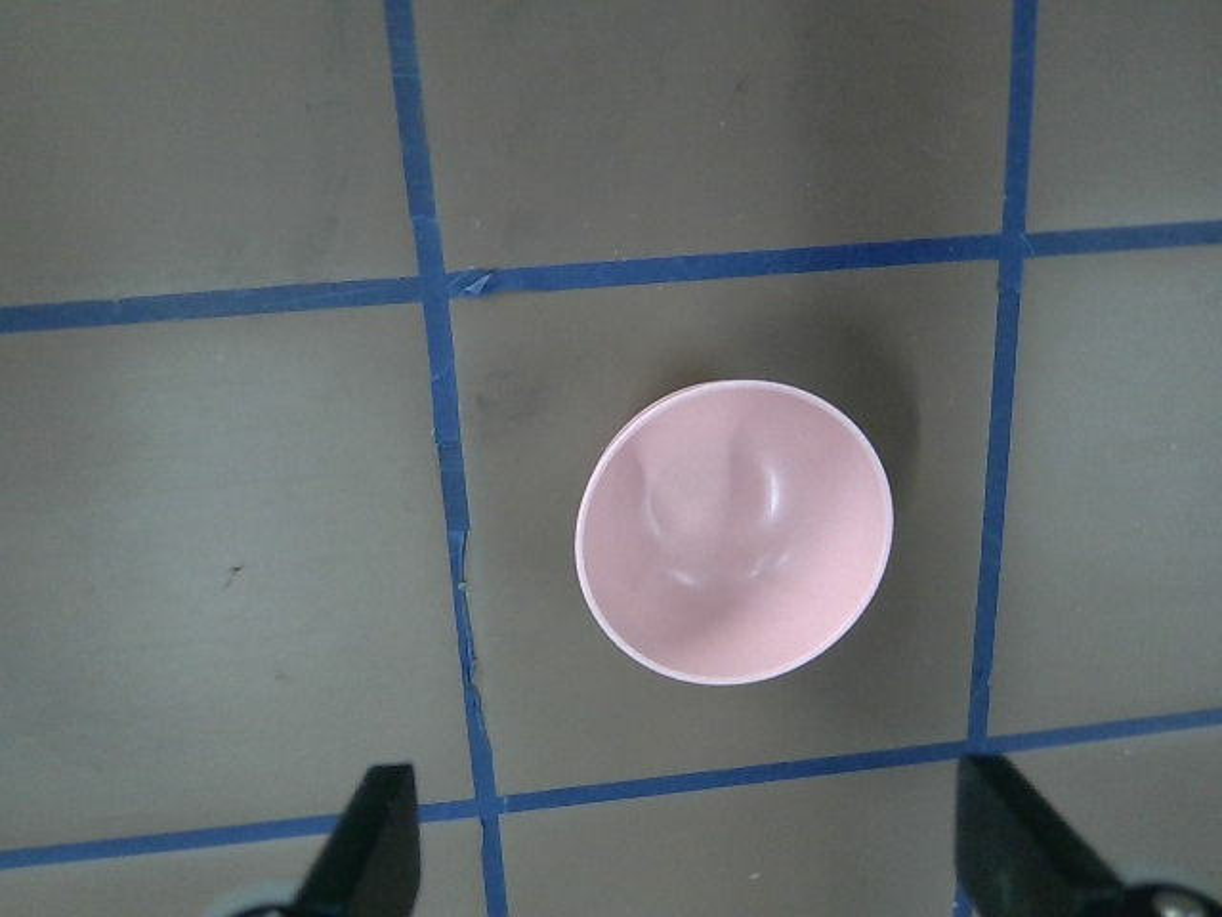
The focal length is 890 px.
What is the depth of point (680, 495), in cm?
37.2
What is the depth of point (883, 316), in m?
0.364
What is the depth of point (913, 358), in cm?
37.1
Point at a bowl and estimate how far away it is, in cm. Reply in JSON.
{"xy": [736, 520], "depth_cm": 37.7}
